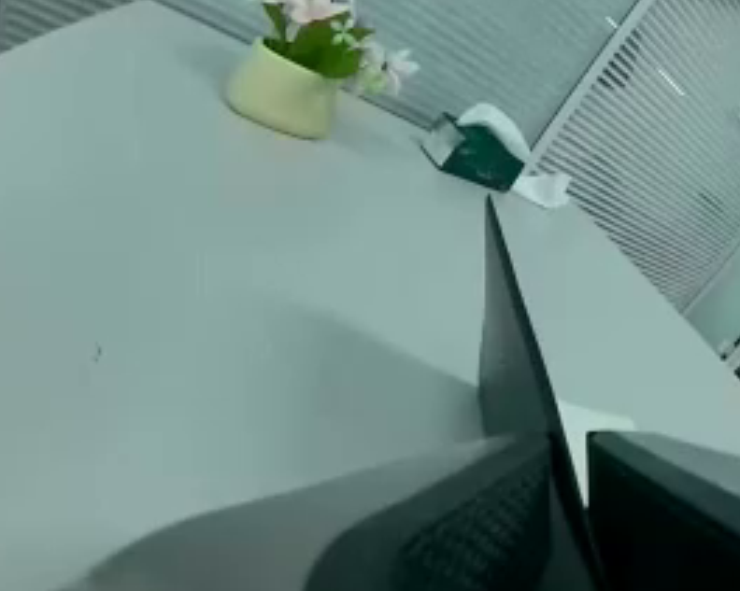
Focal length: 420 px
Along the camera's viewing axis, point [533, 116] is 77.3 cm out.
Looking at point [161, 189] and point [606, 303], what sits nearer the lens is point [161, 189].
The z-distance from the camera to point [634, 177] is 89.4 cm.
